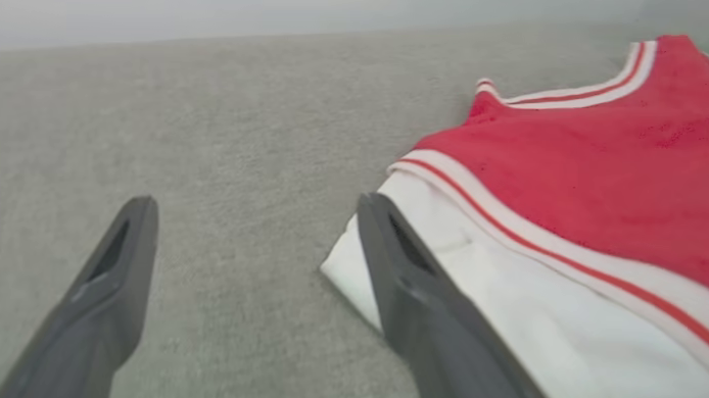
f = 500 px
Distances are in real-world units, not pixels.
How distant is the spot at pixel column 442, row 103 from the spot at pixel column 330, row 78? Around 6.8 centimeters.
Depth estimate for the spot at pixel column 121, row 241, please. Around 8.9 centimeters.
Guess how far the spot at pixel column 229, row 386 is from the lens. Around 15.9 centimeters.
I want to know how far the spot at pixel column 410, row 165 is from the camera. Around 23.7 centimeters.
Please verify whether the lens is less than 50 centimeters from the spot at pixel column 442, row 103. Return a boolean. True
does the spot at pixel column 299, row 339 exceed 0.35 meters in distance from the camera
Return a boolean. False
